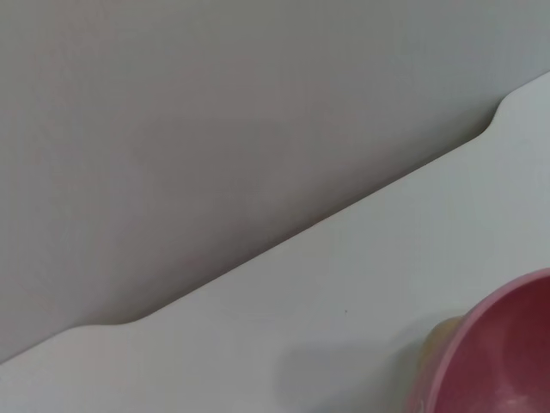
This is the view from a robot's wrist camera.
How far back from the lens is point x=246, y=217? 16 inches
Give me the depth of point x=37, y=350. 15 inches
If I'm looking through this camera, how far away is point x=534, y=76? 18 inches
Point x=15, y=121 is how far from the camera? 10 inches
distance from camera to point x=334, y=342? 13 inches
